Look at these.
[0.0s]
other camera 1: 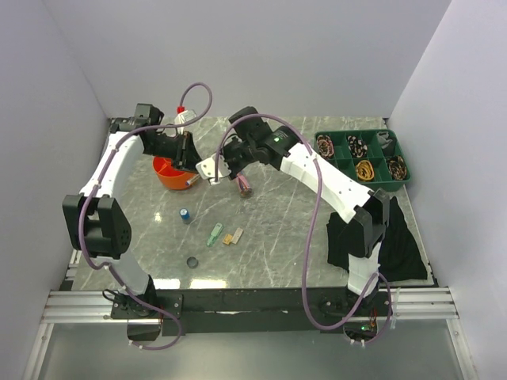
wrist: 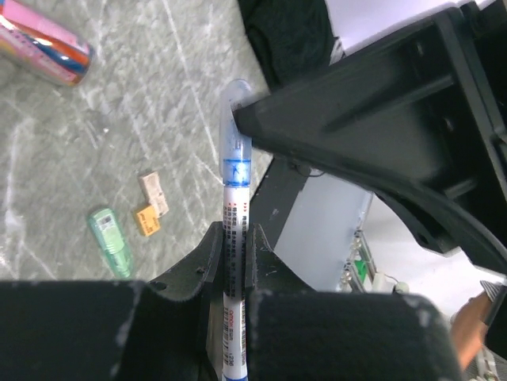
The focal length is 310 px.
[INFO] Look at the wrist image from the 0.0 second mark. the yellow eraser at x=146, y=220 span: 33 millimeters.
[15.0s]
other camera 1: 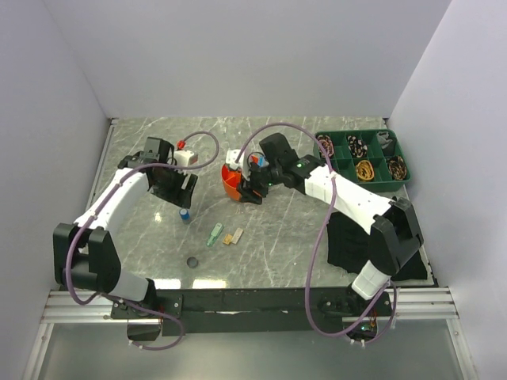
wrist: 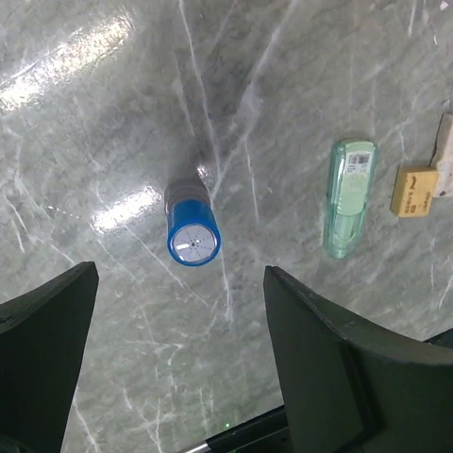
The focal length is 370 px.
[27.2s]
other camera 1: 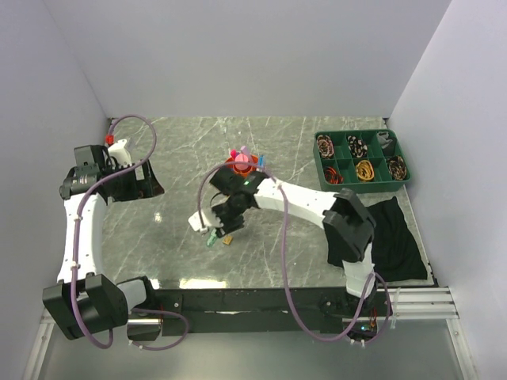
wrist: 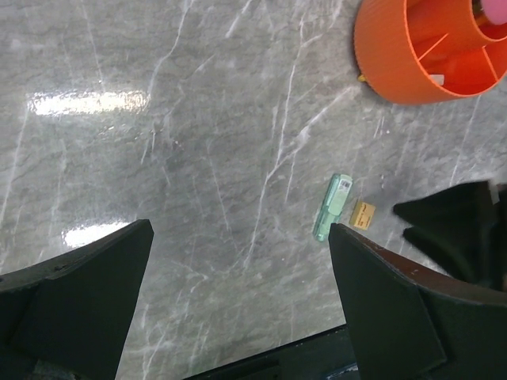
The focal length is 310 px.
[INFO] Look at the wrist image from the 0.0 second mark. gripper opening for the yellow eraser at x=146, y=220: 23 millimeters.
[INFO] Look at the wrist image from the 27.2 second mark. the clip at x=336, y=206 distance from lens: 371 millimeters.
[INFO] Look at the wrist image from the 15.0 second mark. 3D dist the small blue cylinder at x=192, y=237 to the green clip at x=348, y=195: 119 millimeters.
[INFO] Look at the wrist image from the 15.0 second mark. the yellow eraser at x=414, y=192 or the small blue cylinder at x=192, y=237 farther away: The yellow eraser.
